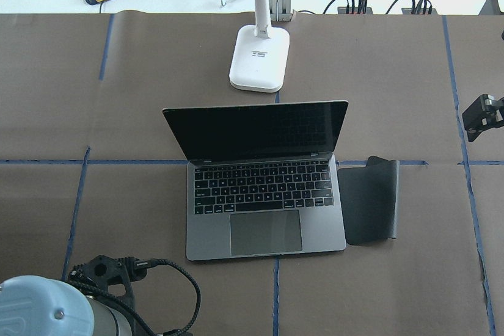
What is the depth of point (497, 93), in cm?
96.8
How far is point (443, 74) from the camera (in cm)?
98.2
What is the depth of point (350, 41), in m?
1.018
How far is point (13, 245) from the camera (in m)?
0.825
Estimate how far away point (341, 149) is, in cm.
90.8
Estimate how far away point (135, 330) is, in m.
0.473
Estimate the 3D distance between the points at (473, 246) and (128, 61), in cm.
84.7
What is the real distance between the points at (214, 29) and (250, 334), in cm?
71.4
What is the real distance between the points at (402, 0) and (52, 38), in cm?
91.2
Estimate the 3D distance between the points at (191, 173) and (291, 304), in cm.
33.6
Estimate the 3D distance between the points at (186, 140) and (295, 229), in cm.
30.6
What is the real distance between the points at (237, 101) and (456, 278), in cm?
58.9
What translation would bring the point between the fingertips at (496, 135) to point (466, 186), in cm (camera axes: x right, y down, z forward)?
2.8, 7.2, 18.6
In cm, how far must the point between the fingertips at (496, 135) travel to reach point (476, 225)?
21.9
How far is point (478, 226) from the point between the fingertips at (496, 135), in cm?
22.1
